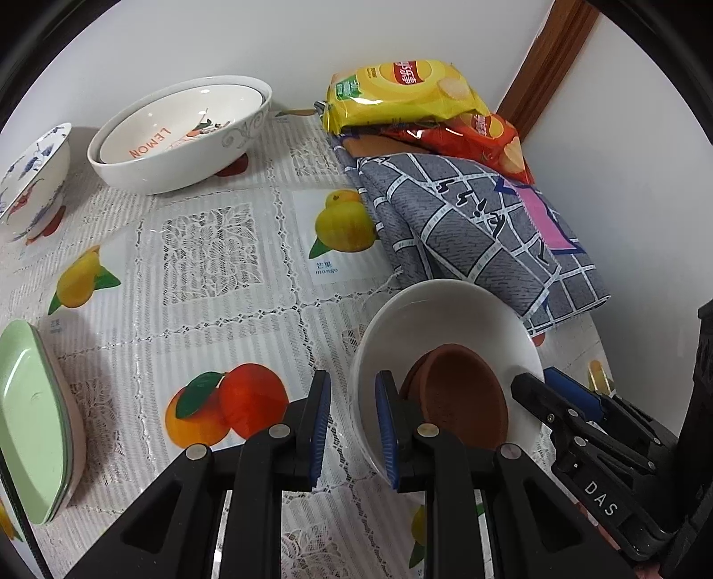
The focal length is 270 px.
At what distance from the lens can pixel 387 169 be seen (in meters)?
0.20

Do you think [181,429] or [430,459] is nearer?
[430,459]

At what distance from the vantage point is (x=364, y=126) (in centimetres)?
26.8

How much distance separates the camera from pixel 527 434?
0.13 m

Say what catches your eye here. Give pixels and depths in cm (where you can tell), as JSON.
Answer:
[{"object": "small brown clay bowl", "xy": [459, 396], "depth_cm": 14.2}, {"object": "large white LEMON bowl", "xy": [178, 133], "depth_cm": 22.5}, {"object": "blue-patterned bowl", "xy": [31, 174]}]

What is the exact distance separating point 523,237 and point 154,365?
33.9 centimetres

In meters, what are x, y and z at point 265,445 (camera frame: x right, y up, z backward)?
(-0.025, -0.039, -0.069)

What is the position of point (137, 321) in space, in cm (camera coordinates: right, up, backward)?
(-15.5, -0.8, -15.3)

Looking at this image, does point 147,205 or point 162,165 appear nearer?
point 162,165

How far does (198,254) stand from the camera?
0.18 m

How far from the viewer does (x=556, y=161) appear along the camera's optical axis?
1.124 feet

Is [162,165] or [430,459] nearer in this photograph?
[430,459]

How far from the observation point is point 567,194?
34.7 centimetres

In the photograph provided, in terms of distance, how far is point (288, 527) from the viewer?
12.5cm

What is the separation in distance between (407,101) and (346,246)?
182 millimetres

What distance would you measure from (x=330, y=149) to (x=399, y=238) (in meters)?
0.16

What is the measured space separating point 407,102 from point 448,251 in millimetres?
192

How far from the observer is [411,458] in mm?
70
